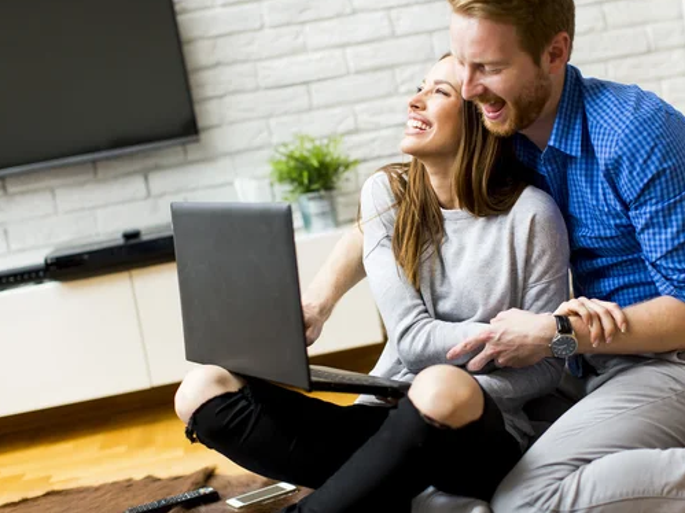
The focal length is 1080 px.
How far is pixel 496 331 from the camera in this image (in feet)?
5.64

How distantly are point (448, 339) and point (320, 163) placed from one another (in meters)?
1.68

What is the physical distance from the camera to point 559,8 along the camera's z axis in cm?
178

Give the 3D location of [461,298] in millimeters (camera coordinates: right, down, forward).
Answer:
(207, 73, 1872)

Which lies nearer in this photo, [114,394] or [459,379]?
[459,379]

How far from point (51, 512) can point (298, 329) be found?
1152mm

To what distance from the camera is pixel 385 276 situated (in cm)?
192

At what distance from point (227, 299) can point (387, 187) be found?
0.42 meters

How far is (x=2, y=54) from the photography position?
3465 millimetres

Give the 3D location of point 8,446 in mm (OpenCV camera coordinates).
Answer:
(-1046, 596, 3417)

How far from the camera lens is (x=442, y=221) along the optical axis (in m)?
1.93

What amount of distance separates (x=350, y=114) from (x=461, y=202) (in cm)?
179

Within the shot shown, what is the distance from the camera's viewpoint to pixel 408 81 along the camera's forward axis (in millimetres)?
3628

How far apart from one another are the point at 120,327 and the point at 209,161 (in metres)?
0.68

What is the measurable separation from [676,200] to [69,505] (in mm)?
1576

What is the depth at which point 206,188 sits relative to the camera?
3.64 metres

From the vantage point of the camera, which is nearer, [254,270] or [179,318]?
[254,270]

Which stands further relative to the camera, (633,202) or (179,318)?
(179,318)

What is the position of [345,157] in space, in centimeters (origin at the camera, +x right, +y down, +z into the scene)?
(1, -33, 363)

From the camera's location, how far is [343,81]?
3615 millimetres

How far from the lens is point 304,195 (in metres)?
3.42
